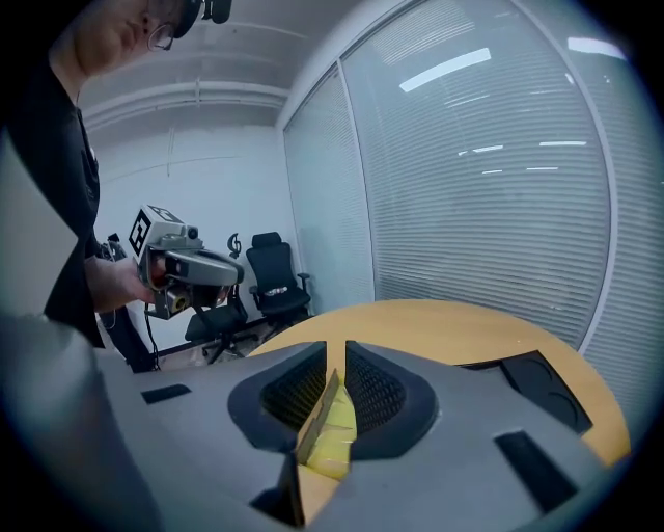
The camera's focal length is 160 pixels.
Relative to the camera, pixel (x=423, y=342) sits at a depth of 39.3 cm.
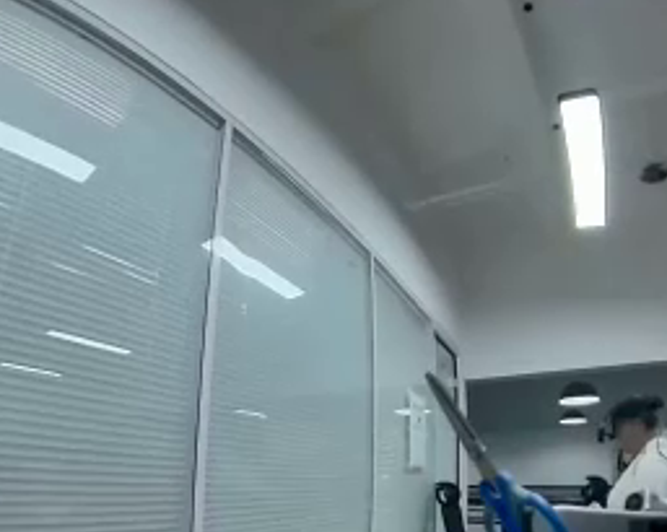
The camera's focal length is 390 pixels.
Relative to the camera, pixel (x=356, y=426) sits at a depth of 166.3 cm.
